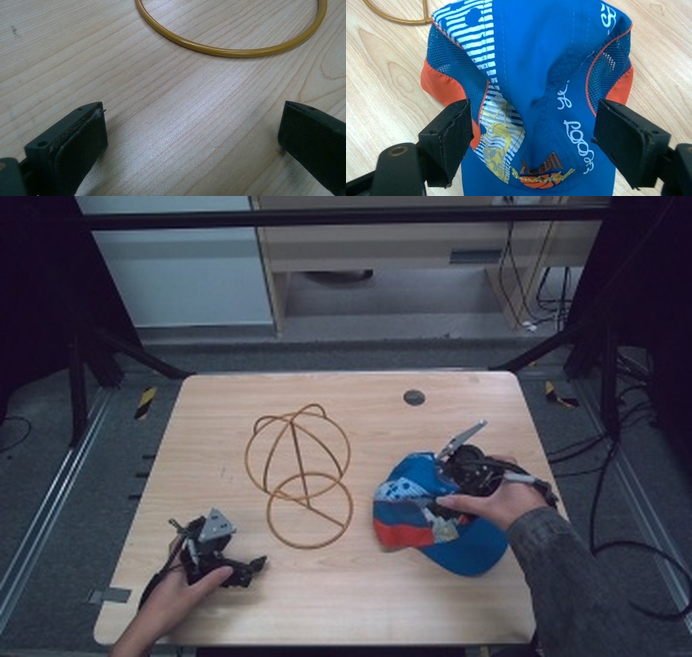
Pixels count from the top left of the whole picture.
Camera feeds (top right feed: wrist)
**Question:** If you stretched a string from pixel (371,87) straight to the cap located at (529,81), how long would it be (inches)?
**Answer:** Just about 7.8 inches.

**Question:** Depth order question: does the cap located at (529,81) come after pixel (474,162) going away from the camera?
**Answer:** No

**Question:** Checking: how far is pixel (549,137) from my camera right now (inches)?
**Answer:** Somewhere near 4.6 inches.

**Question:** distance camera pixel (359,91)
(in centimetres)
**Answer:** I'd estimate 19.5 centimetres.

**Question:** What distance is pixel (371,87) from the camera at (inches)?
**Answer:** Roughly 7.7 inches.

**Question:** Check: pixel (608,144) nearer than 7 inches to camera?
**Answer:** Yes

